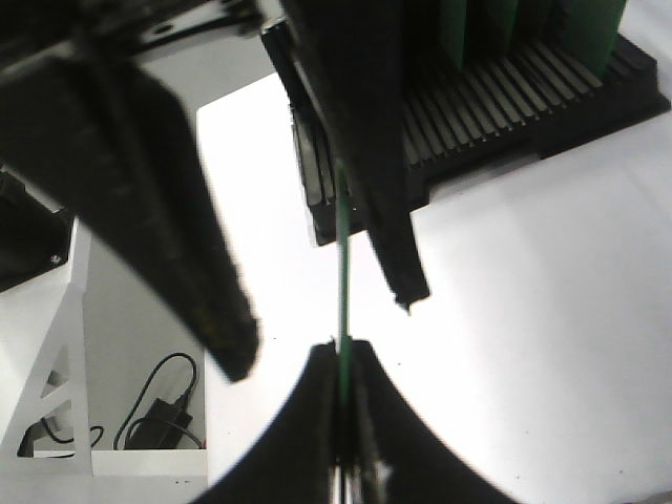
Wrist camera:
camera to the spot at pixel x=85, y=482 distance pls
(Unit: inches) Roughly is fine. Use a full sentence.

From the viewpoint of this photo, the spot at pixel x=85, y=482 is 24 in away.

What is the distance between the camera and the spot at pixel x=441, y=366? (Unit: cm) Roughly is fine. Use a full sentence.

In camera coordinates, the spot at pixel x=441, y=366 has a depth of 32 cm.

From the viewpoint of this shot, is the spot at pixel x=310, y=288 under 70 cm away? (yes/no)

Yes.

